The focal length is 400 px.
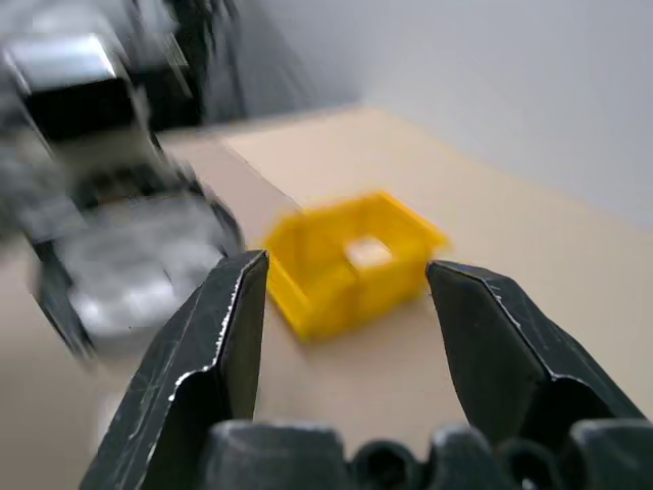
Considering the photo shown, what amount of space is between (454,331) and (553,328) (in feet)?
0.079

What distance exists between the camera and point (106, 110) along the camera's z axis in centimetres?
16.1

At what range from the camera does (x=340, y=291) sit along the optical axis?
0.345 m

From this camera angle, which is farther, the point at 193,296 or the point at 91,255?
the point at 91,255

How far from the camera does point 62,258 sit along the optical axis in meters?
0.155

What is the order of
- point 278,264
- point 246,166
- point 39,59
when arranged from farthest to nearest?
point 246,166, point 278,264, point 39,59

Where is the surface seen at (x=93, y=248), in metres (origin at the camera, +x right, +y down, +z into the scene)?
(-0.091, 0.002, 0.159)

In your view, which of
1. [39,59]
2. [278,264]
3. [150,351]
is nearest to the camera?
[150,351]

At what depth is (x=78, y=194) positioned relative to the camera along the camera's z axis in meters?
0.175

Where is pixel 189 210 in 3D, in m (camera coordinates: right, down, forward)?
(-0.059, -0.014, 0.180)

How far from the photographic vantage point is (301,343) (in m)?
0.363

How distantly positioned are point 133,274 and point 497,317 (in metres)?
0.132

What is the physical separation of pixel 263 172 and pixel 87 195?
48.3 cm

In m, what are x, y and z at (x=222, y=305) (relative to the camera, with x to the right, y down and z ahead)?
(-0.017, 0.010, 0.068)

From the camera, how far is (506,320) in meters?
0.067

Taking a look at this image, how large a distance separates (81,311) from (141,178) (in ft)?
0.228

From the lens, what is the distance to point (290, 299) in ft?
1.181

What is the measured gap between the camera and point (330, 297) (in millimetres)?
343

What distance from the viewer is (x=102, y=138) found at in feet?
0.549

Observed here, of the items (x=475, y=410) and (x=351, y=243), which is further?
(x=351, y=243)

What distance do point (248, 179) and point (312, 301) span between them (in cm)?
33.3

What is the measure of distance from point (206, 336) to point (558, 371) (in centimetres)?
5.3

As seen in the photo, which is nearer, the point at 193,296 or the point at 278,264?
the point at 193,296
